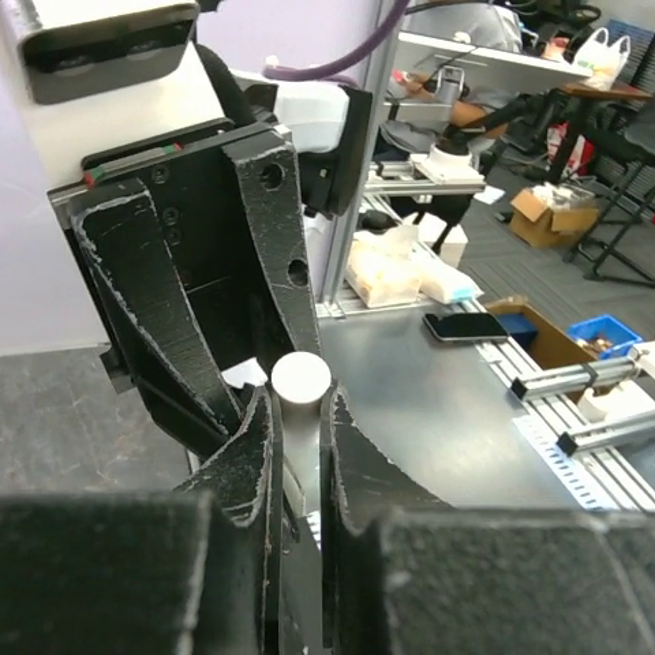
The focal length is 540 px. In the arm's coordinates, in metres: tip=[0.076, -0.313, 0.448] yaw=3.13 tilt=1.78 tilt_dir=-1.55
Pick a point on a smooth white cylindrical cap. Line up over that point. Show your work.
Smooth white cylindrical cap: pixel (299, 375)
Going straight down, the gripper lands at: (306, 395)
Offset right in the image ≈ -0.003 m
Offset up in the image ≈ -0.005 m (as if seen from straight overhead; perspective puts the point's pixel above the landing spot)
Image right, in the arm's axes = (cos(yaw), sin(yaw)) = (cos(3.13), sin(3.13)) = (-1.000, 0.012)
Image up, in the arm's axes = (-sin(yaw), cos(yaw)) = (-0.012, -1.000)
Move = offset right × image right + offset up × image up = -0.003 × (-1.000, 0.012) + (-0.005) × (-0.012, -1.000) = (0.003, 0.005) m
Target = tip + move = (0.076, -0.313) + (0.003, 0.005) = (0.079, -0.308) m
Distance to move = √(0.003² + 0.005²) = 0.006 m
Lined up already (within 0.02 m)? 0.006 < 0.02, so yes
